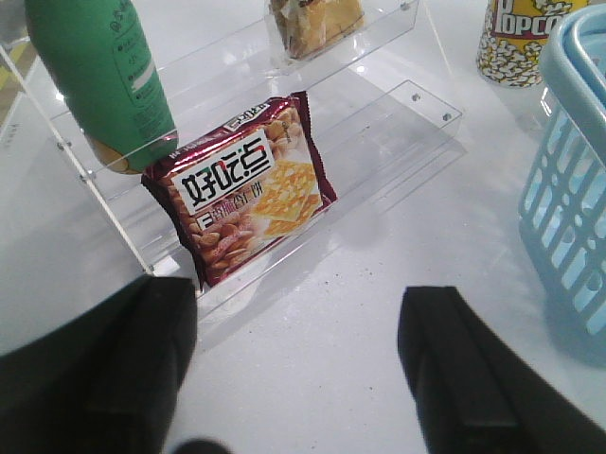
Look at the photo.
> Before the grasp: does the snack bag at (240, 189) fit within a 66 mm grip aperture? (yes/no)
no
